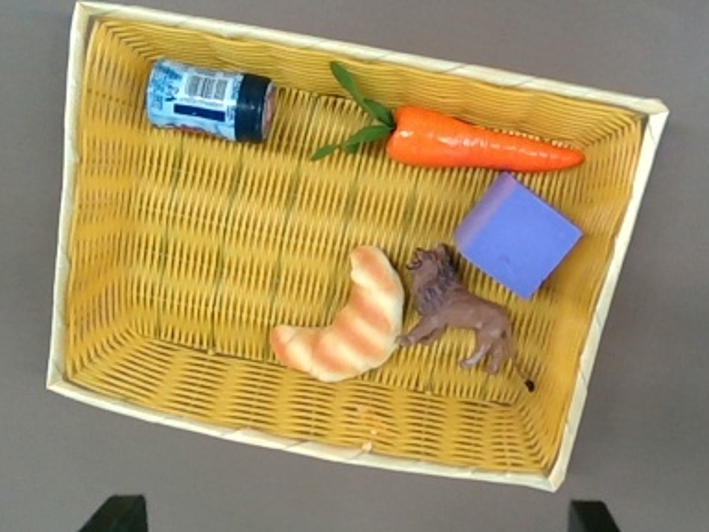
The scene depth at point column 277, row 259 is 56.3 centimetres.
The scene depth at point column 17, row 423 is 62.3 centimetres.
The z-distance from the camera to point column 316, row 307 is 57.0 centimetres.
Measured in 3D, the distance from point column 277, row 259 to point column 67, row 326 is 15.8 centimetres.
The real-world distance between point column 316, row 307 and point column 47, row 178 is approximately 22.9 centimetres.
The range from the camera to point column 250, row 165 is 54.6 centimetres.
